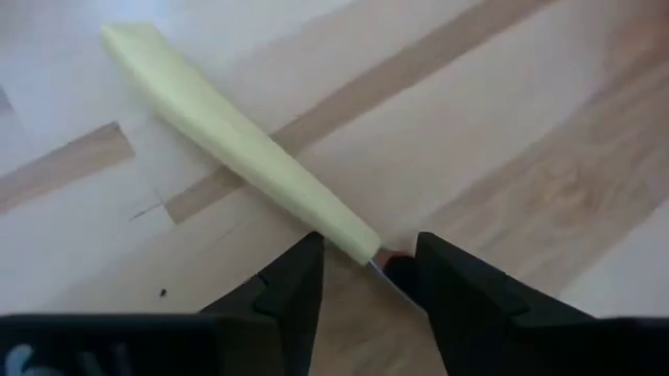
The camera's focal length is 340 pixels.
| the surface at (21, 235) z distance from camera | 9.0 cm |
| the surface at (330, 46) observed depth | 11.0 cm |
| closest between the surface at (86, 158) and the surface at (470, 324) | the surface at (470, 324) |
